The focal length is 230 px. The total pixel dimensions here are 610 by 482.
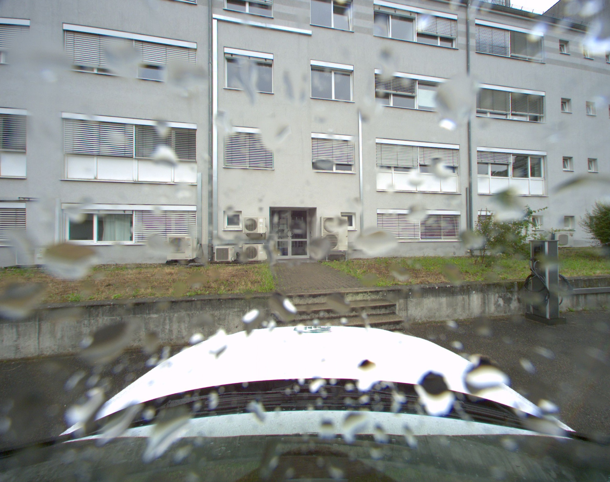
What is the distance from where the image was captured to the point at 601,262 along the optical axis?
7.01 meters

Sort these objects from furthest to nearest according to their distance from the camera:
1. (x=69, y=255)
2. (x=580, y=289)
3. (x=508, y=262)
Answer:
(x=69, y=255) > (x=508, y=262) > (x=580, y=289)

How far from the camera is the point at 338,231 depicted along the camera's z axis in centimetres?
896

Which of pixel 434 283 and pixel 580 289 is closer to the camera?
pixel 434 283

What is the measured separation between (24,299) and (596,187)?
21956 millimetres

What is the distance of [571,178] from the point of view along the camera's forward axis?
11.9 meters

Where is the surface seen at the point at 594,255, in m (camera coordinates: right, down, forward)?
(11.24, 0.61, 8.98)

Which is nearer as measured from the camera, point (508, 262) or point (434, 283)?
point (434, 283)

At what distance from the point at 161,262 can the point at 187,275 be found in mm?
3556

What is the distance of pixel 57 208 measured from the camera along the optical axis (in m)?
7.69

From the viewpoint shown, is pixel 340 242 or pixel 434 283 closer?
pixel 434 283

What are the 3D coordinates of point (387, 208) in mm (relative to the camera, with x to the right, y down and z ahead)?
(3416, -1345, 10010)

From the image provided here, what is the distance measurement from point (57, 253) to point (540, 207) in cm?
2061

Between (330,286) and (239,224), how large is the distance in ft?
19.4

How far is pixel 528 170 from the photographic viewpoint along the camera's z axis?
11.7 m

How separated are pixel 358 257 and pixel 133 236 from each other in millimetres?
8568

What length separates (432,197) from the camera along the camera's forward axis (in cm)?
1041

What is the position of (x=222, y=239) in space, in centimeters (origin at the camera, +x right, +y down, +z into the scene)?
(-330, 1, 865)

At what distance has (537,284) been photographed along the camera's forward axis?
4.18 meters

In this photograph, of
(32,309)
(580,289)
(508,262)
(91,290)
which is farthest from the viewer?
(508,262)

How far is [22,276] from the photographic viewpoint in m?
5.79

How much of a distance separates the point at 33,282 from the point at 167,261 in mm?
3446

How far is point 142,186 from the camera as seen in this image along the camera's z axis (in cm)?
822
